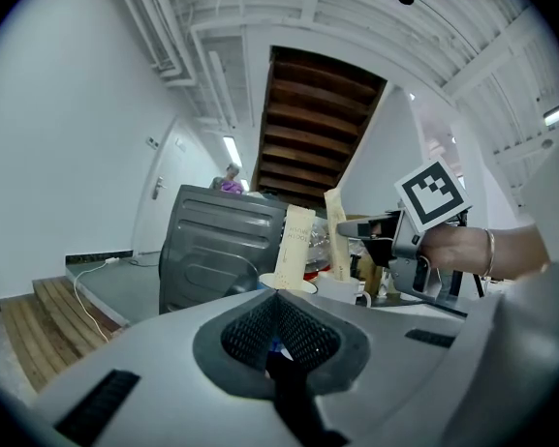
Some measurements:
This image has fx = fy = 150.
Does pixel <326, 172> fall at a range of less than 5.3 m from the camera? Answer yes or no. Yes.
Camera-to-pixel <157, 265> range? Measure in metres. 1.41 m.
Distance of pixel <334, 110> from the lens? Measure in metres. 1.41 m.
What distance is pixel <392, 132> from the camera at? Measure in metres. 1.18 m.
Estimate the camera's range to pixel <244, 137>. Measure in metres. 2.67 m.
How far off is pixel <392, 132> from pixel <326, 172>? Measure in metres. 1.12 m.
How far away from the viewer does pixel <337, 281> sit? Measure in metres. 0.24 m.
